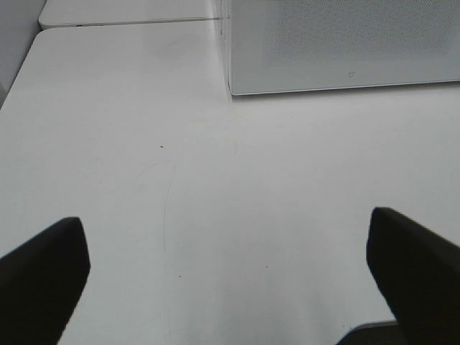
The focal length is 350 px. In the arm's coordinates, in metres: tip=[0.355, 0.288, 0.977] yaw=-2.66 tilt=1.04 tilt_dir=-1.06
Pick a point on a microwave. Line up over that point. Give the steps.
Microwave: at (345, 44)
Where the gripper would land: below the picture
Offset right in the picture ≈ 0.154 m
Offset up in the picture ≈ 0.375 m
Picture right, in the arm's axes = (cos(yaw), sin(yaw)) = (cos(-2.66), sin(-2.66)) = (-0.886, -0.463)
Picture up, in the arm's axes = (-sin(yaw), cos(yaw)) = (0.463, -0.886)
Move = offset right × picture right + offset up × picture up = 0.154 × (-0.886, -0.463) + 0.375 × (0.463, -0.886) = (0.037, -0.404) m
Goal = tip + move = (0.355, 0.288) + (0.037, -0.404) = (0.392, -0.116) m
Distance to move = √(0.037² + (-0.404)²) = 0.406 m
Lined up to begin with (within 0.02 m)? 0.406 ≥ 0.02, so no
